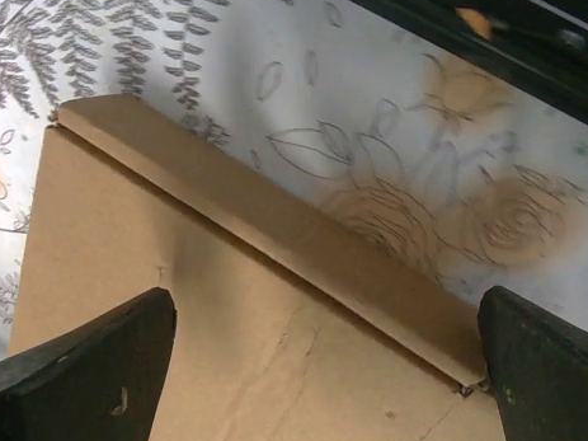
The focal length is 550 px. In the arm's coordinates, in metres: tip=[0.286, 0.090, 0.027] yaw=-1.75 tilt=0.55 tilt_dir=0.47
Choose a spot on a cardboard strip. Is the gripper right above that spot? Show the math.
Cardboard strip: at (404, 304)
Spot straight below the gripper: (326, 298)
Offset right in the image ≈ 0.020 m
Offset up in the image ≈ 0.000 m
Image right, in the arm's axes = (cos(yaw), sin(yaw)) = (cos(-1.75), sin(-1.75)) = (-0.178, -0.984)
Image up, in the arm's axes = (-sin(yaw), cos(yaw)) = (0.984, -0.178)
Move = offset right * image right + offset up * image up = 0.020 * (-0.178, -0.984) + 0.000 * (0.984, -0.178) = (-0.004, -0.020) m
Goal = tip + move = (0.286, 0.090) + (-0.004, -0.020) = (0.282, 0.070) m
Distance to move = sqrt((-0.004)^2 + (-0.020)^2) = 0.02040 m
Lined up (within 0.02 m)? 0.02040 >= 0.02, so no
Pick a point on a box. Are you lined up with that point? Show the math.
Box: at (325, 428)
Spot straight below the gripper: (326, 298)
Offset right in the image ≈ 0.003 m
Offset up in the image ≈ -0.036 m
Image right, in the arm's axes = (cos(yaw), sin(yaw)) = (cos(-1.75), sin(-1.75)) = (-0.178, -0.984)
Image up, in the arm's axes = (-sin(yaw), cos(yaw)) = (0.984, -0.178)
Move = offset right * image right + offset up * image up = 0.003 * (-0.178, -0.984) + (-0.036) * (0.984, -0.178) = (-0.036, 0.003) m
Goal = tip + move = (0.286, 0.090) + (-0.036, 0.003) = (0.250, 0.093) m
Distance to move = sqrt((-0.036)^2 + 0.003^2) = 0.036 m
Lined up (within 0.02 m)? 0.036 >= 0.02, so no
